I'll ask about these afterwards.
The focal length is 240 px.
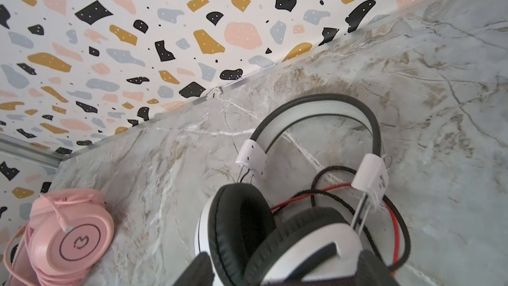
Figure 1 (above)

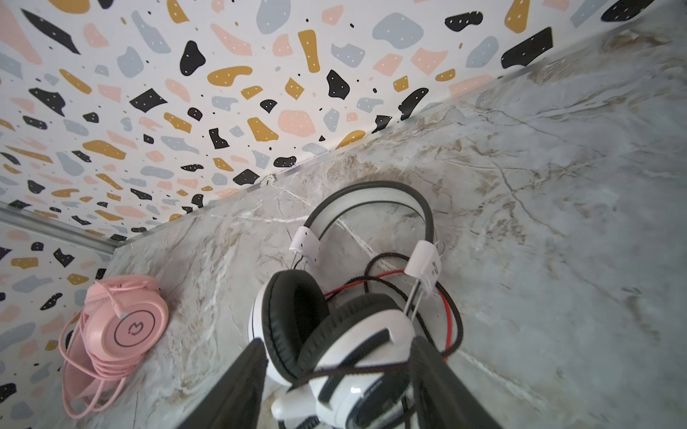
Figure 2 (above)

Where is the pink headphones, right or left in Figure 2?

left

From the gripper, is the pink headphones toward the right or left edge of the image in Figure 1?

left

